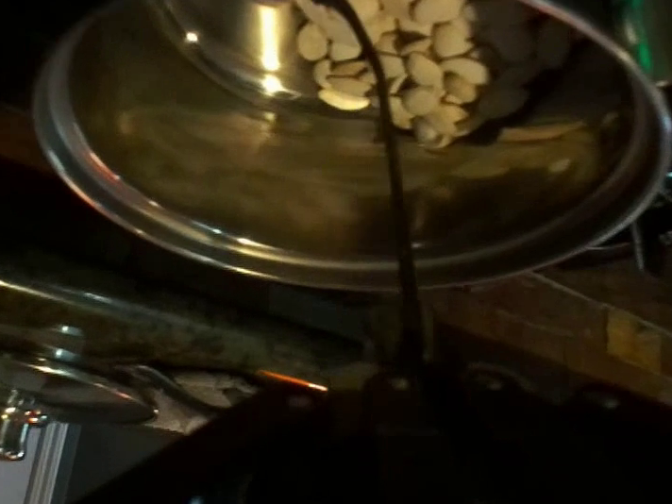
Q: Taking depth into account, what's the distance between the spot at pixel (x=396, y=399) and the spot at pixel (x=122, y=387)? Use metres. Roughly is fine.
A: Estimated: 0.29 m.
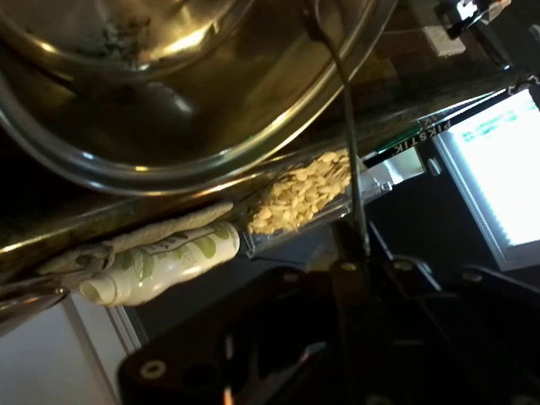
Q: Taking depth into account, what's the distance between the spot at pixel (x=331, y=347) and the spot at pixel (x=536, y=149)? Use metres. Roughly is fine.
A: Estimated: 2.97 m.
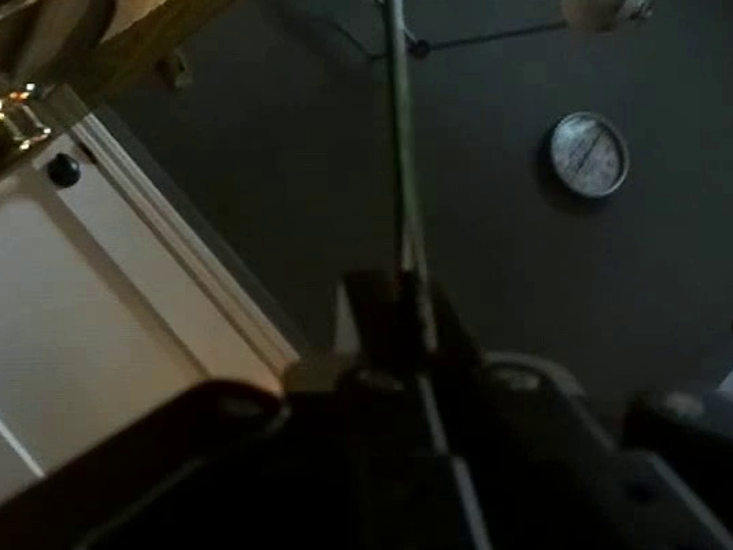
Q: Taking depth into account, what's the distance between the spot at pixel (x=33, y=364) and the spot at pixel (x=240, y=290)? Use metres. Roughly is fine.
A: Estimated: 0.47 m.
